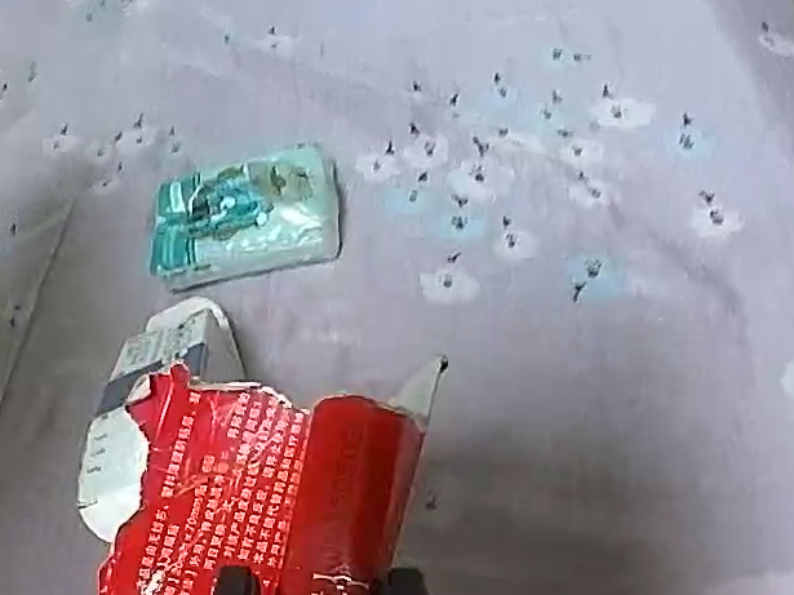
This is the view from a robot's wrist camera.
[request] Facing the same way as the lens, would the torn red paper package seen at x=247, y=510 be off to your right or left?
[reply] left
[request] Suppose you list the objects from nearest to farthest relative to the camera. Is the torn red paper package seen at x=247, y=510 listed earlier than the teal tissue pack seen at x=247, y=209?
[reply] yes
[request] Would it be correct to say the teal tissue pack seen at x=247, y=209 sits farther from the lens than the torn red paper package seen at x=247, y=510?
[reply] yes
